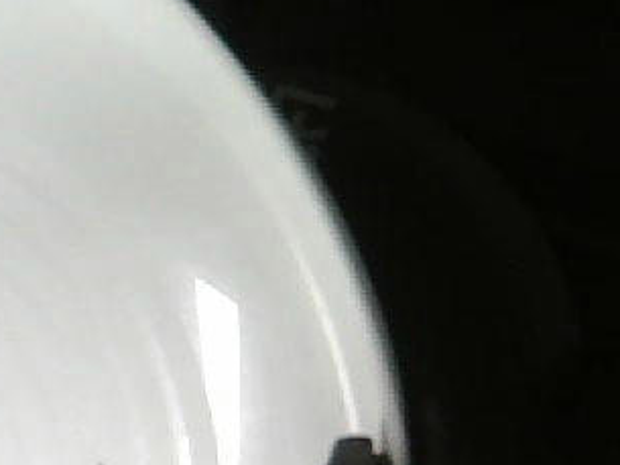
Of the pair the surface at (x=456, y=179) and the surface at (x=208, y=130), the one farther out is the surface at (x=456, y=179).
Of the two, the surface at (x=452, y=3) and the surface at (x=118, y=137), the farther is the surface at (x=452, y=3).
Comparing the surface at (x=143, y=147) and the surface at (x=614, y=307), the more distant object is the surface at (x=614, y=307).
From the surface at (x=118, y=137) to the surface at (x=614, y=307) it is 8.7 cm.
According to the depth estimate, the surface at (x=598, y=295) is 17.1 cm from the camera.
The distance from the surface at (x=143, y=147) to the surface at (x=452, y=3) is 6.9 cm.
